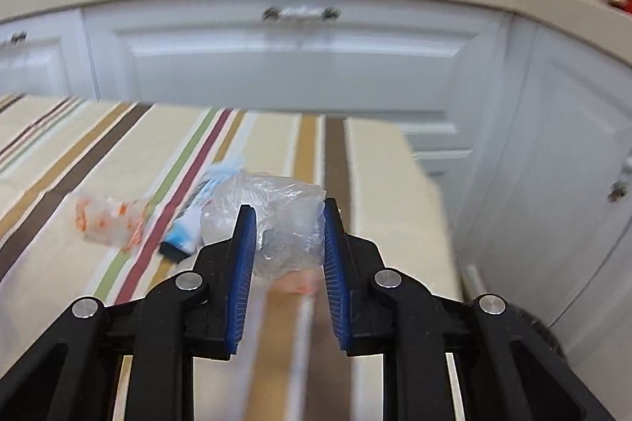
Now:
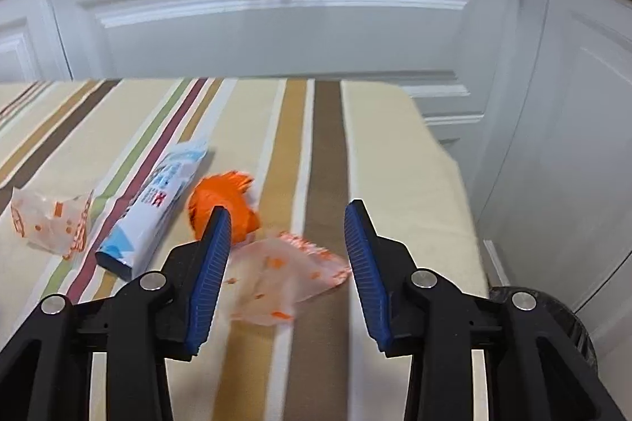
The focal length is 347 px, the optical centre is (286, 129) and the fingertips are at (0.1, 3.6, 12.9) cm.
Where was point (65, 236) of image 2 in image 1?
[125, 232]
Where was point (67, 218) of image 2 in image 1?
[129, 217]
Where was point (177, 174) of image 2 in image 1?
[220, 187]
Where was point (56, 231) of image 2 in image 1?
[117, 227]
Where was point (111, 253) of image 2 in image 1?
[174, 243]
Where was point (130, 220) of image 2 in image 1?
[187, 219]
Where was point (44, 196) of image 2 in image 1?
[108, 197]
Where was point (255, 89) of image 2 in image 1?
[274, 122]
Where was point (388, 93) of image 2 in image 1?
[386, 129]
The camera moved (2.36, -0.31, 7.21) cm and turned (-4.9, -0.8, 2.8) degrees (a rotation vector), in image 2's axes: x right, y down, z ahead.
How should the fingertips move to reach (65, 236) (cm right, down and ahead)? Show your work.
In image 1: (125, 232)
Lens distortion: too large to triangulate
Estimated depth: about 18.2 cm
Right of the camera: about -14.3 cm
Down from the camera: about 6.9 cm
From the fingertips = (right, down, depth) - fingertips = (-14.3, 6.9, 18.2) - (0.1, 3.6, 12.9) = (-14.4, 3.3, 5.3) cm
If I closed now, would that point be between the fingertips? no
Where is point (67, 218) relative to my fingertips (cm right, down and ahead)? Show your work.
In image 1: (129, 217)
Lens distortion: too large to triangulate
Estimated depth: about 18.7 cm
Right of the camera: about -14.3 cm
Down from the camera: about 5.8 cm
From the fingertips = (right, down, depth) - fingertips = (-14.3, 5.8, 18.7) - (0.1, 3.6, 12.9) = (-14.4, 2.2, 5.8) cm
If I closed now, would that point be between the fingertips? no
